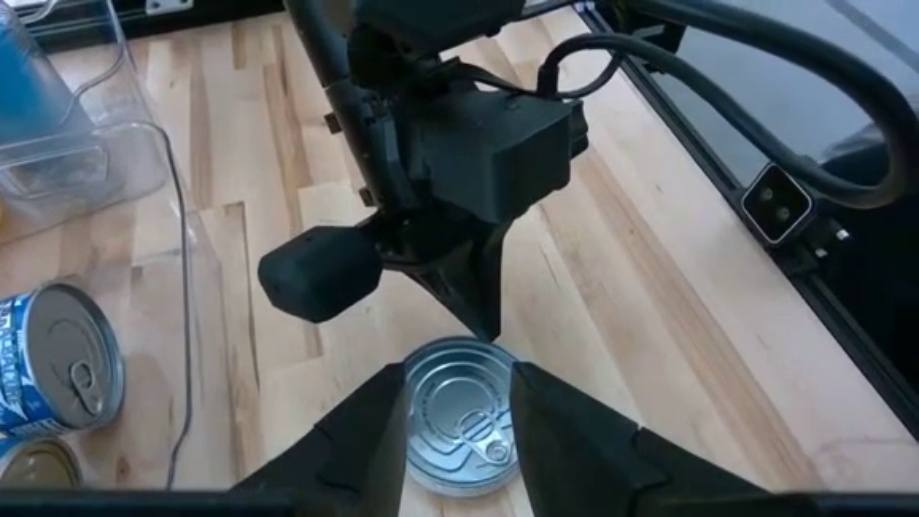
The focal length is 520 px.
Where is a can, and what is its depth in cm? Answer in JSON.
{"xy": [40, 352], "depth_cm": 26.3}
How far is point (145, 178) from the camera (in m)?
0.435
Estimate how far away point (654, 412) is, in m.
0.305
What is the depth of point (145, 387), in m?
0.332
